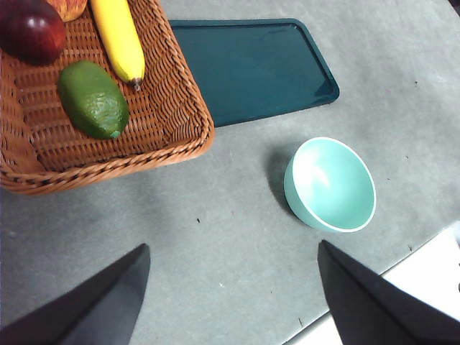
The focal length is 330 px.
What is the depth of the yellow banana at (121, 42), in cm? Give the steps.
Physical size ~ 3.7 cm
Edge pixels: (105, 48), (138, 37)
Size in pixels = sqrt((138 - 105)**2 + (48 - 37)**2) = 35 px
Depth = focal length * physical size / size in pixels = 330 * 3.7 / 35 = 34.9 cm
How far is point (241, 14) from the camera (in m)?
0.527
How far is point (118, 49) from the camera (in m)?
0.352
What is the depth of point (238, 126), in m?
0.438
